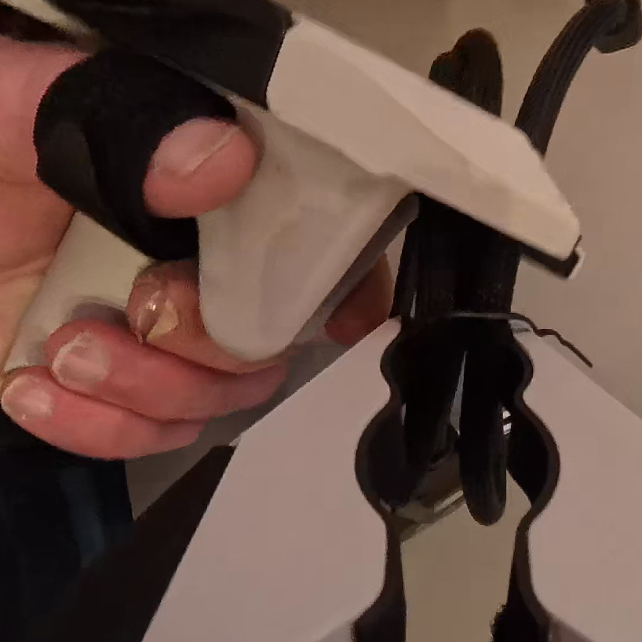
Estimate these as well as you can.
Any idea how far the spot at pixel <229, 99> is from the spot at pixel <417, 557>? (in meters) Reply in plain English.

The distance is about 0.21 meters.

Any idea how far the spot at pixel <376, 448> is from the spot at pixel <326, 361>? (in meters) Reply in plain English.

The distance is about 0.19 meters.

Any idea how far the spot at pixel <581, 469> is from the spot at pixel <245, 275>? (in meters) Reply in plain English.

The distance is about 0.07 meters.

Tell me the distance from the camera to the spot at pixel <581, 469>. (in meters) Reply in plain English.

Close to 0.08 meters.

